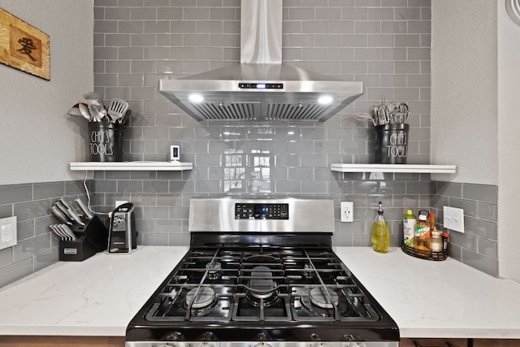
real distance the range control panel @ (262, 211) to the glass oil bottle with cork @ (380, 232) (feet) = 2.1
real distance the gas burner @ (323, 302) to the white floating shelf @ (394, 168) (feet) = 2.6
real distance the surface at (60, 68) to the surface at (357, 230) (feet) = 5.8
real distance the surface at (249, 9) to the surface at (363, 23) (feet) = 2.2
the glass oil bottle with cork z distance from camera (feet) = 5.7
the surface at (357, 230) z-depth (feet) = 6.1
